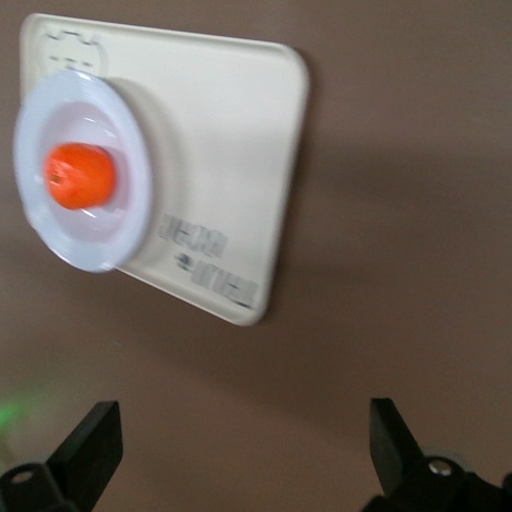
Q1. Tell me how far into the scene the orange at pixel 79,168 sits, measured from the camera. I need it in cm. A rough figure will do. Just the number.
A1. 44

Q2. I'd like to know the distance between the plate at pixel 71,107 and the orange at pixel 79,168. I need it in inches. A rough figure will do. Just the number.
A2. 4

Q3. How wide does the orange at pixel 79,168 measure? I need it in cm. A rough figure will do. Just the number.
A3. 7

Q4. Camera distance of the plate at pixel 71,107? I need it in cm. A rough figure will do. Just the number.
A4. 50

